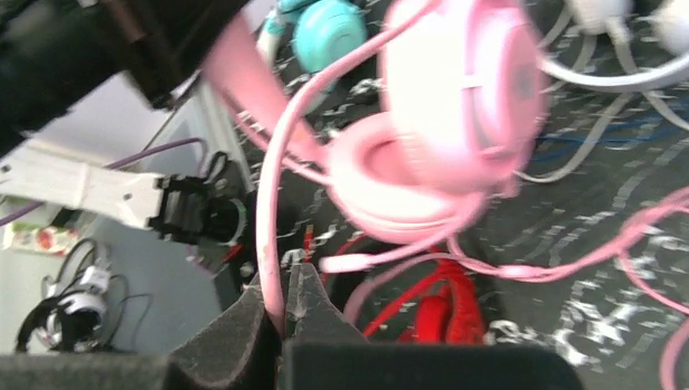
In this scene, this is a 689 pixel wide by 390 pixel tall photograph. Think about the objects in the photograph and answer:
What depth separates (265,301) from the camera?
0.10 meters

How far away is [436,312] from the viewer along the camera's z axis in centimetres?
39.1

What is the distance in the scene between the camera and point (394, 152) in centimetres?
31.9

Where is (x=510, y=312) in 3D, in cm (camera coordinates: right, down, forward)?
(14.2, 10.1, 42.2)

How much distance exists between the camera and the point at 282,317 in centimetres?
9.7

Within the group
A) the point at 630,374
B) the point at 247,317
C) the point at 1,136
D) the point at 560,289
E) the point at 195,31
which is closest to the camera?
the point at 247,317

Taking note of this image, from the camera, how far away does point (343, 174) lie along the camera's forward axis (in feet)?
1.03

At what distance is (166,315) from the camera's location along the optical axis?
0.75 m

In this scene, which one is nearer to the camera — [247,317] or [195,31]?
[247,317]

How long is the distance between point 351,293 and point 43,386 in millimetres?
506

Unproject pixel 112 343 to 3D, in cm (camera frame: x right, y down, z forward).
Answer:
(-41.6, 26.6, 83.0)

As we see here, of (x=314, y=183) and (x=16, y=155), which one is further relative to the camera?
(x=314, y=183)

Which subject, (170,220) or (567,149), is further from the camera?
(170,220)

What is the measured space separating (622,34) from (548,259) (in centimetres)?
18.2

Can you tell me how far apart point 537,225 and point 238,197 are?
414mm

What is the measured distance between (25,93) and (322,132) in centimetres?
42.1

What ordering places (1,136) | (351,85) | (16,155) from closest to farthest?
(1,136), (16,155), (351,85)

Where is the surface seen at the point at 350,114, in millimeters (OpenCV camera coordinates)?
(6, -97, 595)

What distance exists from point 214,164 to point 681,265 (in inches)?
23.53

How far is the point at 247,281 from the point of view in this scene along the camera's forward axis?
639 mm

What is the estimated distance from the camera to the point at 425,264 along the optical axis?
1.586 ft

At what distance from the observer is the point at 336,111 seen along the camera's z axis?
60.9 cm

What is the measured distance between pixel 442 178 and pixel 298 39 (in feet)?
1.26
